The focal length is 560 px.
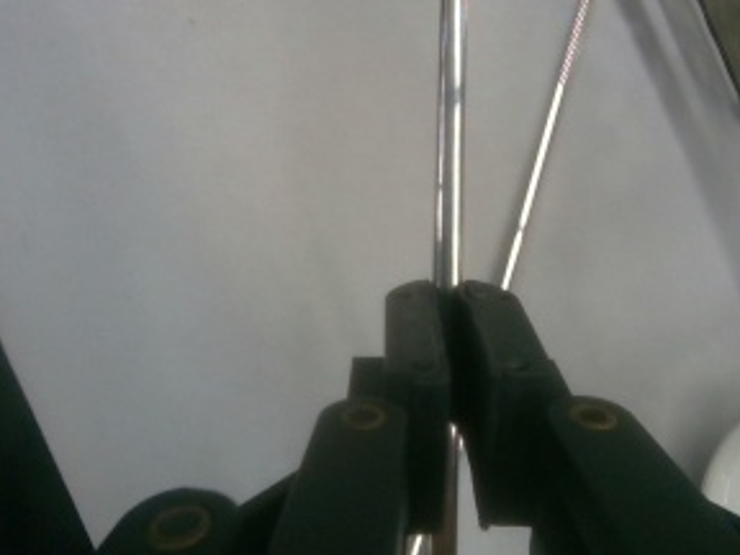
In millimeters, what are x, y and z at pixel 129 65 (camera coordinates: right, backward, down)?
(-74, -177, -65)

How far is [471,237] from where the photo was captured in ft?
0.574

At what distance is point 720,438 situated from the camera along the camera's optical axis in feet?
0.565

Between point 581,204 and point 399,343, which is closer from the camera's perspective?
point 399,343

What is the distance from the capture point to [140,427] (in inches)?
6.73

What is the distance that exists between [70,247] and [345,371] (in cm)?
9.1

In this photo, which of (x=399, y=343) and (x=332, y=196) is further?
(x=332, y=196)

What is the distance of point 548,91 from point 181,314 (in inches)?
5.32

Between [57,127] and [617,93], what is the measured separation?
0.578 feet

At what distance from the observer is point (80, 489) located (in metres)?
0.170

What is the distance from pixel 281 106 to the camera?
6.95 inches

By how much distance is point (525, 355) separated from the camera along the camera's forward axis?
7.3 centimetres

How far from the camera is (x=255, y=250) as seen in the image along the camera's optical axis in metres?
0.174

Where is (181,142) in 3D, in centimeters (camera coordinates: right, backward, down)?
(-5.8, -17.6, -4.1)

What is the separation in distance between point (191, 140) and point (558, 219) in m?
0.117

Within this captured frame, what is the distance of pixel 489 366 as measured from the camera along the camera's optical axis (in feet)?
0.236

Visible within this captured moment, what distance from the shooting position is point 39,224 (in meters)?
0.174

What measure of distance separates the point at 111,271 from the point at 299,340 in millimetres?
61

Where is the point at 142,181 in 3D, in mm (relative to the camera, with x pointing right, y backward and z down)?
(-69, -175, -29)
